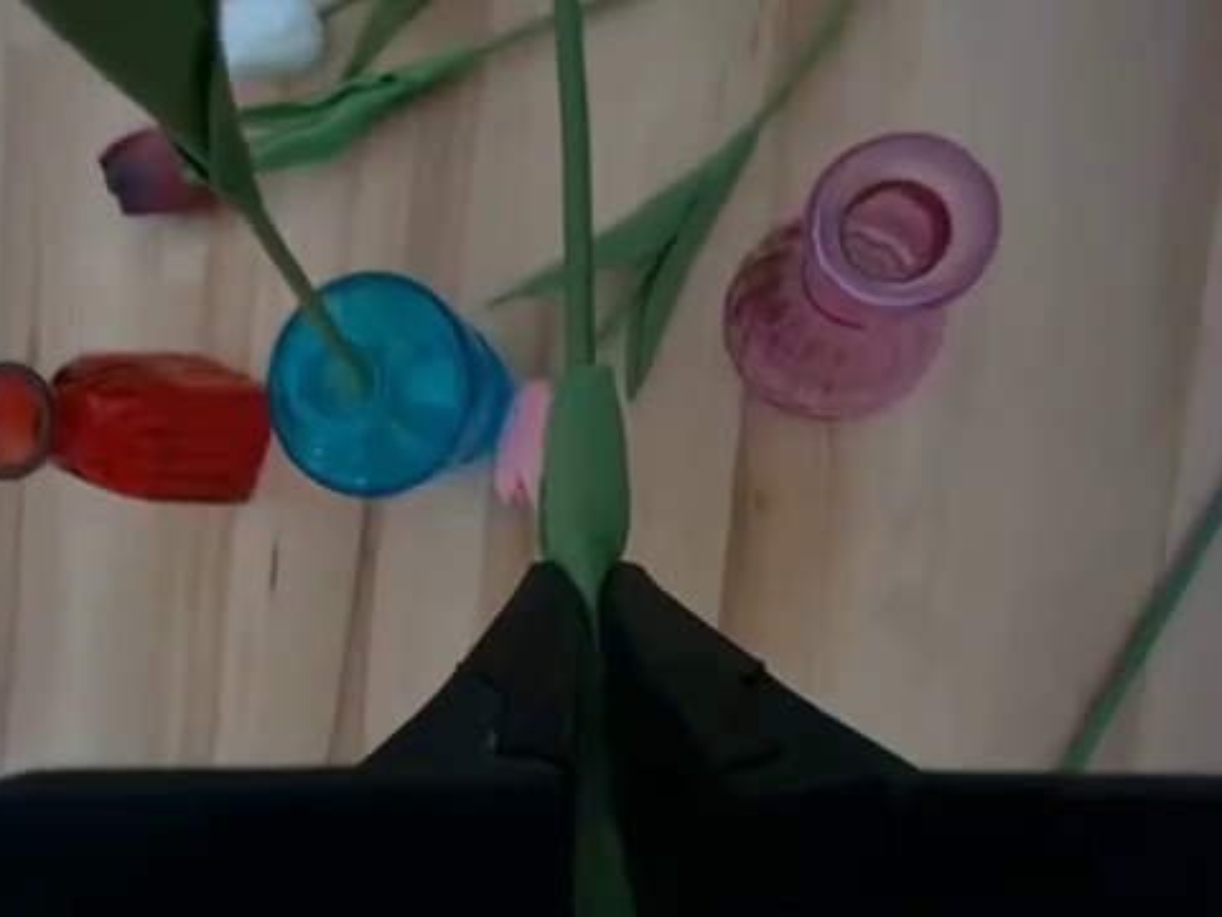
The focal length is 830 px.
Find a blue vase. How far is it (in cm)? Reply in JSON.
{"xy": [383, 383], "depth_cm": 24.4}
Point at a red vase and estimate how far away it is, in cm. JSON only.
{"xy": [133, 426], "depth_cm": 28.9}
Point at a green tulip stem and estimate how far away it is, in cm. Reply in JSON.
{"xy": [584, 472], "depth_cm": 10.9}
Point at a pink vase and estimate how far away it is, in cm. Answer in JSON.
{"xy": [856, 268], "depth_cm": 15.9}
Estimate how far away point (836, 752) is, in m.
0.060
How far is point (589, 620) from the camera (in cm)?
9.1
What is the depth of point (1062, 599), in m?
0.277
